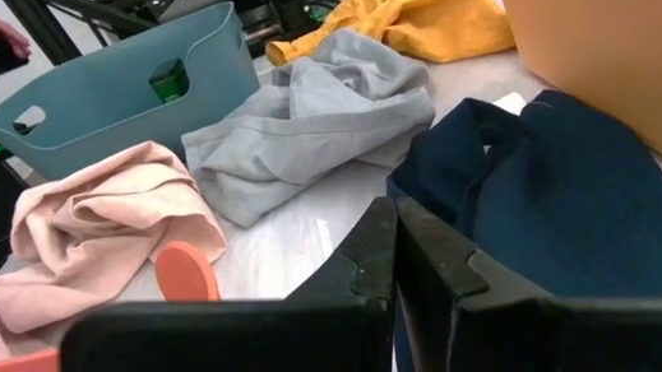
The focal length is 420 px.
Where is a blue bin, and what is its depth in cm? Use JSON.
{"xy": [121, 92], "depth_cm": 56.6}
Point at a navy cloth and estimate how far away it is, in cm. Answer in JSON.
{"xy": [581, 207], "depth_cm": 23.3}
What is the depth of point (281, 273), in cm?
28.6
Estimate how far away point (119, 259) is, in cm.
32.9
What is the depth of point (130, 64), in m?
0.553
